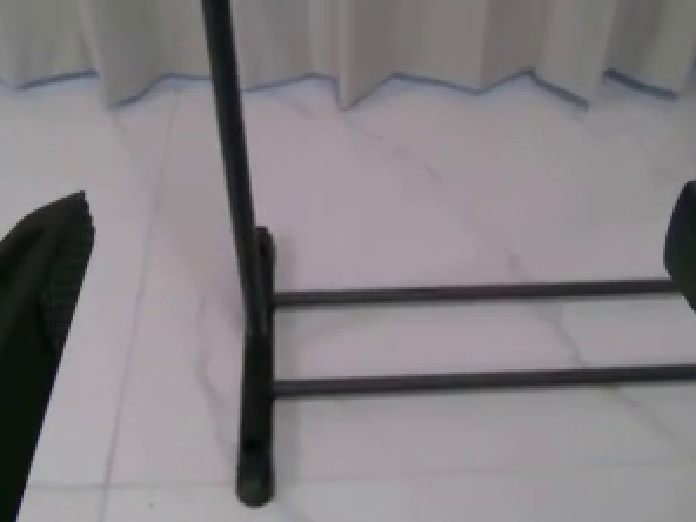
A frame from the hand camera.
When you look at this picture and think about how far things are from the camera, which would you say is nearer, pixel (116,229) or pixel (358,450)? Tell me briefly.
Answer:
I'd say pixel (358,450).
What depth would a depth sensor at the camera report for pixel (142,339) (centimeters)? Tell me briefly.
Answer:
That's 97.3 cm.
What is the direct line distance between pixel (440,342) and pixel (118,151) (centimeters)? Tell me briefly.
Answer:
62.9 cm
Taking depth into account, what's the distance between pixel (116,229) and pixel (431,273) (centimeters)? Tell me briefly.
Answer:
Just about 46.1 cm.
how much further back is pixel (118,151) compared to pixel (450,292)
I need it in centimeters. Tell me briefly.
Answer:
Around 21.6 cm deeper.
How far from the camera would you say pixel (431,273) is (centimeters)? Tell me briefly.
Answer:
Pixel (431,273) sits about 106.7 cm away.
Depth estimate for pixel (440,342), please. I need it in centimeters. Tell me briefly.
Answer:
Looks like 98.2 cm.
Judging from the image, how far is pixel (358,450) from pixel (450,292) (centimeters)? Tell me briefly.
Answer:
They're about 26.3 cm apart.
